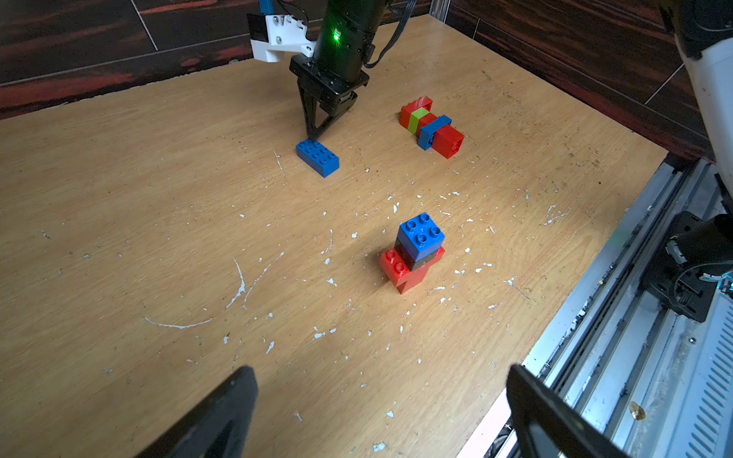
Hey, which is nearer the camera, the spot at pixel (x=407, y=64) or the spot at pixel (x=388, y=273)? the spot at pixel (x=388, y=273)
Depth of the blue brick seen at (x=318, y=157) from the viewer? Don't use digits. fifteen inches
I'd like to know the distance between the spot at pixel (x=425, y=155) and the spot at pixel (x=244, y=399). Don't use digits. sixteen inches
